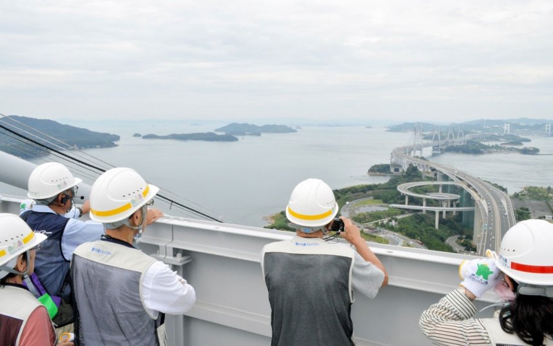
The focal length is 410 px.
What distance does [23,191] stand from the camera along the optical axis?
5512 mm

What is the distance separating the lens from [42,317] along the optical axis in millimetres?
1622

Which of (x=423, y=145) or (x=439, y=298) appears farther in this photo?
(x=423, y=145)

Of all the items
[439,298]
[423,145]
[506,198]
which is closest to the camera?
[439,298]

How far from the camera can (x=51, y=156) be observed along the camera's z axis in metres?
5.57

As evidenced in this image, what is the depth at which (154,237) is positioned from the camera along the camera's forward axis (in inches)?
128

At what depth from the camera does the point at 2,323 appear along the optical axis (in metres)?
1.55

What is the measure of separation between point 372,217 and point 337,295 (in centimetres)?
1450

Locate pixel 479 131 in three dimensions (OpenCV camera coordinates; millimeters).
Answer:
(14331, -2962, 29031)

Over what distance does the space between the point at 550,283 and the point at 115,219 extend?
1.79m

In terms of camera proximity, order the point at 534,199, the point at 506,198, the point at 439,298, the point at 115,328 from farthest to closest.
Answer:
the point at 506,198 > the point at 534,199 > the point at 439,298 > the point at 115,328

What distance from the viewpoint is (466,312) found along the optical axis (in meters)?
1.68

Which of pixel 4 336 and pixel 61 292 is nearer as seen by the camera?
pixel 4 336

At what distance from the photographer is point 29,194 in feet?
9.27

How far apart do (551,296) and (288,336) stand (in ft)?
3.51

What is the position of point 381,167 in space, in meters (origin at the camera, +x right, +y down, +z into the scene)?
(10.15, -0.50, 39.78)

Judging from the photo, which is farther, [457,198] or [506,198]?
[457,198]

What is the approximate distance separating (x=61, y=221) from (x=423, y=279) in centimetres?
216

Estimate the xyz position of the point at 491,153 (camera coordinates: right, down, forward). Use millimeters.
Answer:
(12056, -1121, 23031)

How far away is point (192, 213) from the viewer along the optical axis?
472cm

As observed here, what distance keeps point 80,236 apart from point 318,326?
1.54 meters

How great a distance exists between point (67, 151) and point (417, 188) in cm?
1554

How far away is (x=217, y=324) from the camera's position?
315 centimetres
